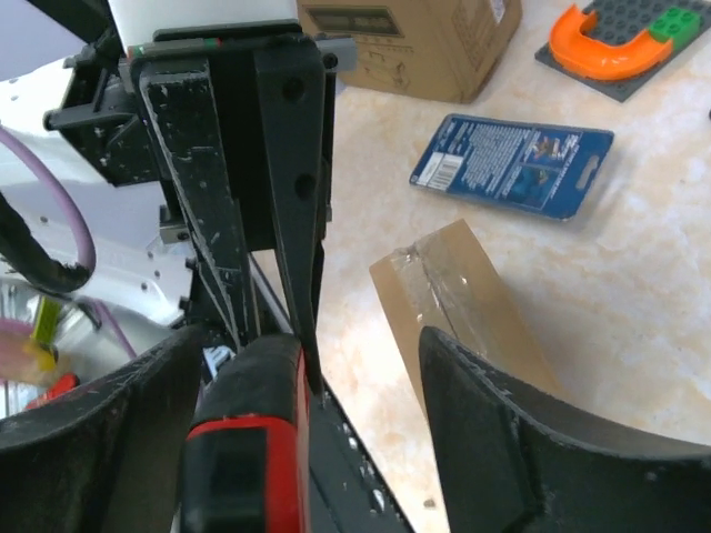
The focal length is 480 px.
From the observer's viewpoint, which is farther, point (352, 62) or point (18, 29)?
point (18, 29)

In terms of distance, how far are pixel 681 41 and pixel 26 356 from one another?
0.971 meters

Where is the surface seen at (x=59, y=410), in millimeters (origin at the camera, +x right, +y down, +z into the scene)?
(-54, 26, 83)

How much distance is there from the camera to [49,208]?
411mm

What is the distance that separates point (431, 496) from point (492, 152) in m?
0.362

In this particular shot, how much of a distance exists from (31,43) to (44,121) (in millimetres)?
411

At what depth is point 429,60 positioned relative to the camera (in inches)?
22.43

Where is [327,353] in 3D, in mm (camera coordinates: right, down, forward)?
(-35, 103, 568)

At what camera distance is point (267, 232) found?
0.207 metres

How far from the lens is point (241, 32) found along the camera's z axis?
0.523 feet

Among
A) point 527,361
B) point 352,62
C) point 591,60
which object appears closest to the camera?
point 352,62

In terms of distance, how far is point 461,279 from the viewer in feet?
1.286

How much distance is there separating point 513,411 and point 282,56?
0.125m

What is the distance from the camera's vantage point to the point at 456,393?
0.115 meters

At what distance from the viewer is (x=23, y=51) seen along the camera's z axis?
553mm

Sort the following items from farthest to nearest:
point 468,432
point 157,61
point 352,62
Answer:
point 352,62 > point 157,61 > point 468,432

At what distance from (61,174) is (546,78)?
1.739 ft

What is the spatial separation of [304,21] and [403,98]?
168 millimetres

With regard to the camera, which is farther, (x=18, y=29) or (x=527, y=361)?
(x=18, y=29)

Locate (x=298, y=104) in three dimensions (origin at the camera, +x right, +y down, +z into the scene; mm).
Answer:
(-19, -53, 156)

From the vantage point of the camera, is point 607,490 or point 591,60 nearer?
point 607,490

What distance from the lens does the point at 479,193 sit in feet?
1.731

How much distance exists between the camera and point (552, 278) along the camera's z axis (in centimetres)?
48.2
